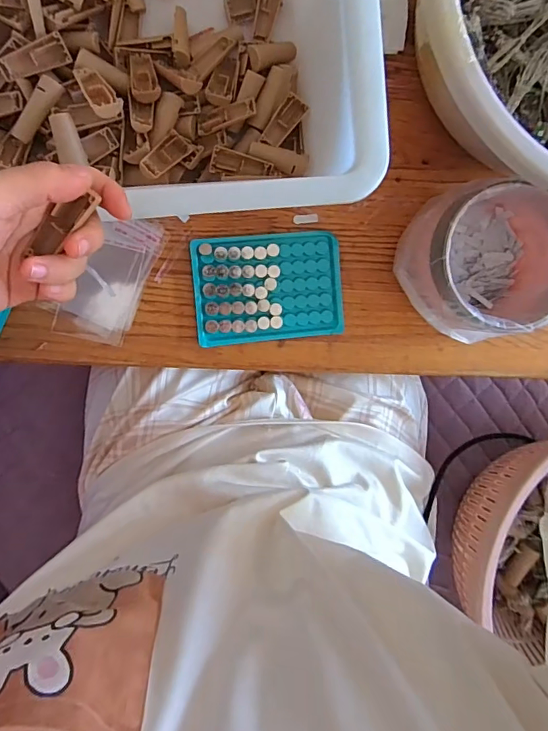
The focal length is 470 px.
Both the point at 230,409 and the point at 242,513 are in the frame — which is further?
the point at 230,409

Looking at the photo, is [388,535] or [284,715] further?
[388,535]

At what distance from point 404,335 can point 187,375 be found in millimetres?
209

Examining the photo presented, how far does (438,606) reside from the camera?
345 millimetres

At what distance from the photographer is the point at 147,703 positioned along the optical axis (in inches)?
9.43

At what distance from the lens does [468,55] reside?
0.940 feet

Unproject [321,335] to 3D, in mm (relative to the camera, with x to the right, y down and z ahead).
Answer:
(43, -33, 441)

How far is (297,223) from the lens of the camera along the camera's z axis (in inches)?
16.43

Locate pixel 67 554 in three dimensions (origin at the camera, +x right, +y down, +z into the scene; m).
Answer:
(-0.146, 0.127, 0.356)

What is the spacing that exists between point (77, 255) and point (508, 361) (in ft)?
1.375

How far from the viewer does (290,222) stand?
41.7 centimetres

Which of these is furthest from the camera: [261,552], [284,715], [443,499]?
[443,499]

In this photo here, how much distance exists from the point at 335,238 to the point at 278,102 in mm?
127

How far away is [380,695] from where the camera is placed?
9.95 inches

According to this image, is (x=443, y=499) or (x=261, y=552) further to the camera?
(x=443, y=499)

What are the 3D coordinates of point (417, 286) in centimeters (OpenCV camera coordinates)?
(12.7, -7.4, 41.7)

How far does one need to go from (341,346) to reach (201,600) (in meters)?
0.238

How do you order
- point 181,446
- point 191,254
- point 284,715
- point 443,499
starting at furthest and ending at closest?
point 443,499 → point 181,446 → point 191,254 → point 284,715

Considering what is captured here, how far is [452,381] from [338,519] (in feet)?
0.852

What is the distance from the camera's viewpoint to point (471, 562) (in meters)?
0.487

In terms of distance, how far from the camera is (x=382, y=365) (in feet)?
1.510

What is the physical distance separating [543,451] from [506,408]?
0.102 metres

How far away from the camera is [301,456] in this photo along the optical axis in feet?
1.395
